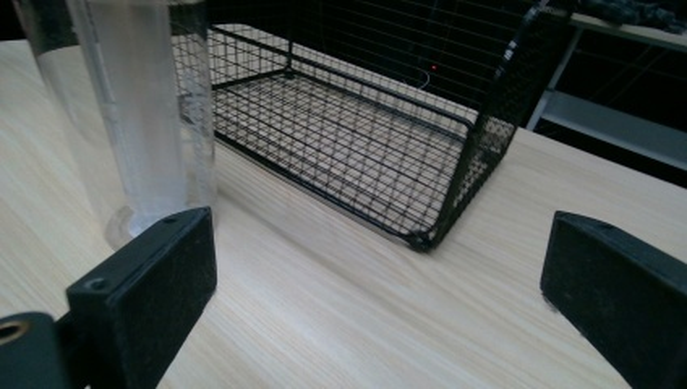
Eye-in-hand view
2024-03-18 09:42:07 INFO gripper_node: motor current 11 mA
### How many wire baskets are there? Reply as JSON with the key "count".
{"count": 1}

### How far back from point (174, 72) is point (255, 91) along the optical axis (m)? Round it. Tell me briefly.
The difference in camera distance, point (255, 91) minus point (174, 72), is 0.28 meters.

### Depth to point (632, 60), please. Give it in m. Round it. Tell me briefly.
From the lens, point (632, 60) is about 1.50 meters away.

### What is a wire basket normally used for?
Holding or storing things

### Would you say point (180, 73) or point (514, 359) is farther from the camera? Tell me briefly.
Ranking point (180, 73) and point (514, 359) by depth, the farther comes out as point (514, 359).

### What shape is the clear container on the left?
A cylinder

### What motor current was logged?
11 mA

